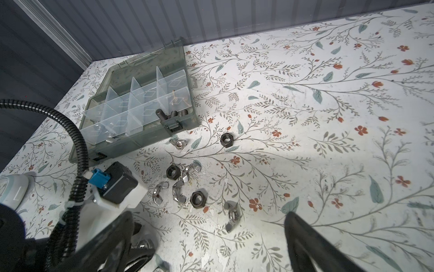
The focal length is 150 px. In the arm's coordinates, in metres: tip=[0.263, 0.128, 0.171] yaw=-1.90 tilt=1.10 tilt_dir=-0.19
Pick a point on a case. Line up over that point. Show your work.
Case: pixel (150, 138)
Spot straight below the gripper: (239, 238)
Gap right in the picture ≈ -0.172 m
Gap up in the picture ≈ 0.170 m
Picture right, in the arm's axes = (cos(yaw), sin(yaw)) = (cos(-1.90), sin(-1.90)) = (-0.323, -0.946)
Picture up, in the arm's axes = (-sin(yaw), cos(yaw)) = (0.946, -0.323)
Move = gap right × picture right + gap up × picture up = -0.172 × (-0.323, -0.946) + 0.170 × (0.946, -0.323) = (0.216, 0.108) m
Target = tip + move = (0.263, 0.128) + (0.216, 0.108) = (0.479, 0.236) m
Distance to move = √(0.216² + 0.108²) = 0.241 m
Already lined up (within 0.02 m)? 0.241 ≥ 0.02, so no
